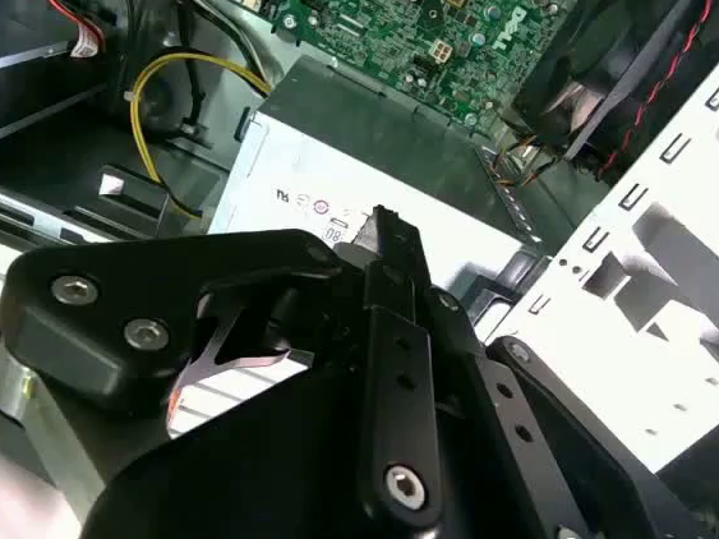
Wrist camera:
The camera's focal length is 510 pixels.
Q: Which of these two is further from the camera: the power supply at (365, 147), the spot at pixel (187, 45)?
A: The spot at pixel (187, 45), I'd say.
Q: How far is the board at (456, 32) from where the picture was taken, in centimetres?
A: The board at (456, 32) sits about 31.2 centimetres away.
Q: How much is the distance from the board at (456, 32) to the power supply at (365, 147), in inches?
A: That's roughly 5.3 inches.
